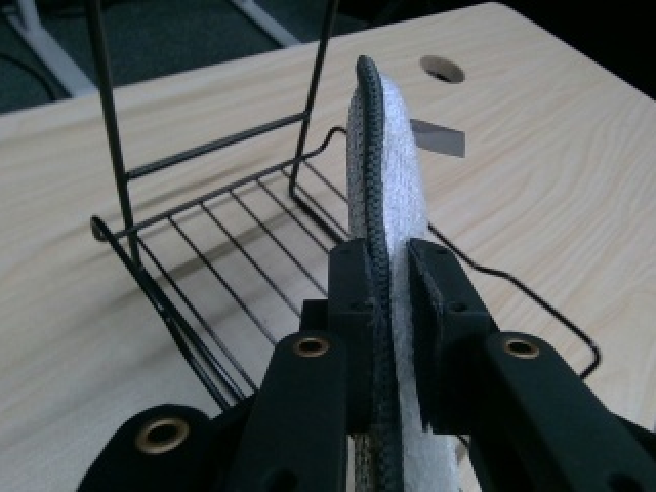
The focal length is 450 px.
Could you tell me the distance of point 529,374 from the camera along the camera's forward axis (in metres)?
0.063

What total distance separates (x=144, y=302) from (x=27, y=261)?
6.0 cm

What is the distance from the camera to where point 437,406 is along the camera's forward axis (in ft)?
0.264

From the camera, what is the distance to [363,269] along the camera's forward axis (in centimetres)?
9.3

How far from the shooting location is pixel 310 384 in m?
0.063

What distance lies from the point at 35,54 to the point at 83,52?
14.0cm

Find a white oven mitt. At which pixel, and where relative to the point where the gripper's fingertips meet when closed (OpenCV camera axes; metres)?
(386, 175), offset (0.001, -0.027, 0.010)

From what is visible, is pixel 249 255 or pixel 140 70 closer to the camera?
pixel 249 255

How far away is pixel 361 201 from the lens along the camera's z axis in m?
0.120

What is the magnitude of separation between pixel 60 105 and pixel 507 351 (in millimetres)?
319

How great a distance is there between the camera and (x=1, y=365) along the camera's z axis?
0.193m

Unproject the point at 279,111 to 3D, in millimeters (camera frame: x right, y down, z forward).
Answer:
(-37, -103, 344)

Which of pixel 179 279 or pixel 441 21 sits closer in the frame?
pixel 179 279

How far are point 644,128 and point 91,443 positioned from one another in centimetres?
57.8

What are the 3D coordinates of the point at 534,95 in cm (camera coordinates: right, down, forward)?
(21.8, -15.9, 45.9)

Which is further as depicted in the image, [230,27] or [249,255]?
[230,27]

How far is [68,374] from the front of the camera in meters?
0.197

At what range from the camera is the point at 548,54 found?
529 millimetres
